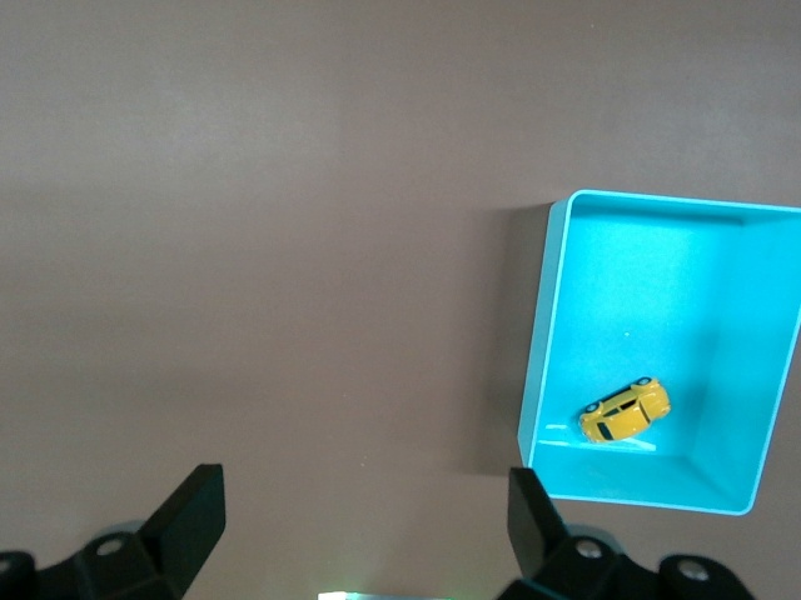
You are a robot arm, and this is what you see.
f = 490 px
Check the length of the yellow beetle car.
10.5 cm

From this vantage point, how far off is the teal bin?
56.4 cm

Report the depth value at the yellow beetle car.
55.9 cm

